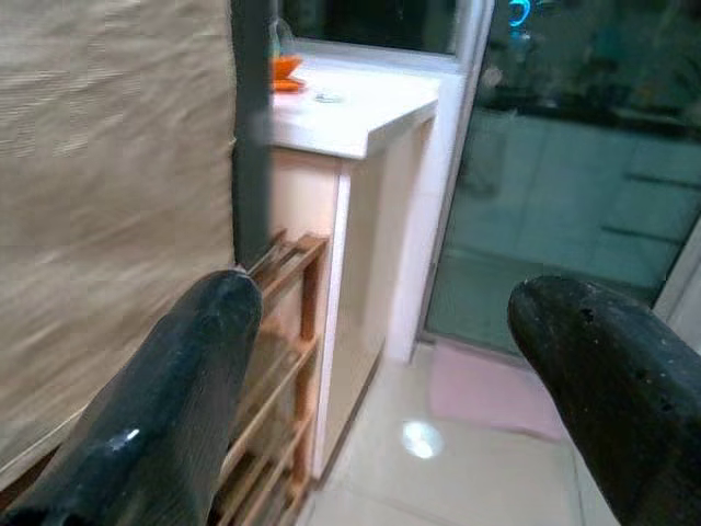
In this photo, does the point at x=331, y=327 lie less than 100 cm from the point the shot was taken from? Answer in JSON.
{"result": true}
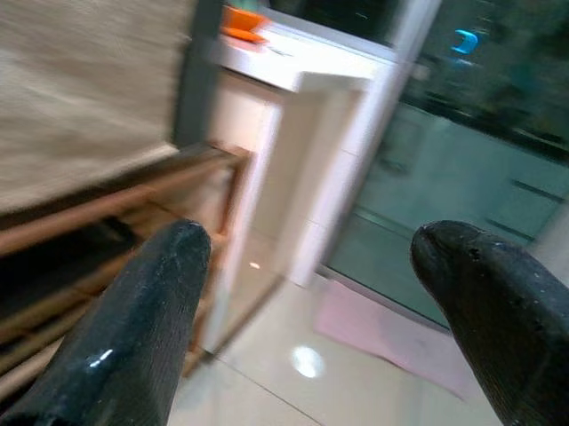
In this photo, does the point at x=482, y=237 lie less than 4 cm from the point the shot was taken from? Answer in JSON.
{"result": false}
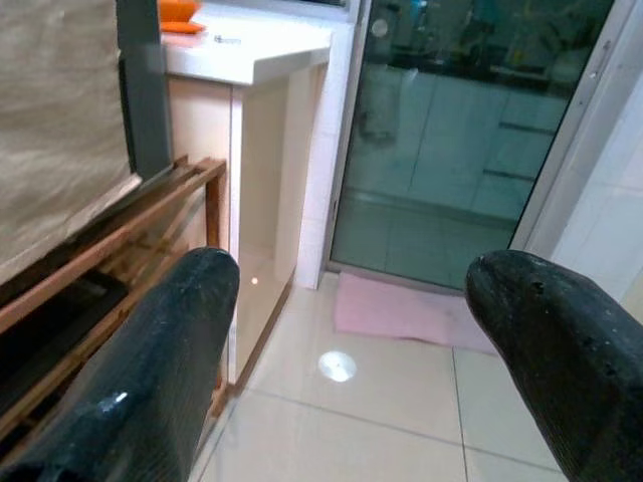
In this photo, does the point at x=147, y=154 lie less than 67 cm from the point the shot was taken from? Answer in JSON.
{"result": true}
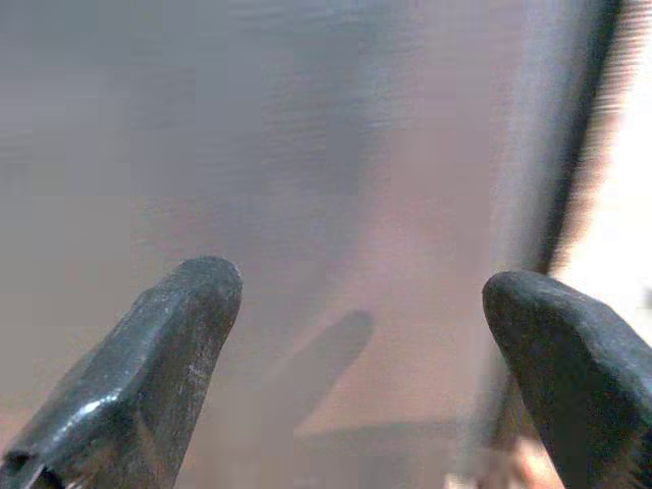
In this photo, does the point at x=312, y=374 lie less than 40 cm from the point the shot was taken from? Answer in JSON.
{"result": true}
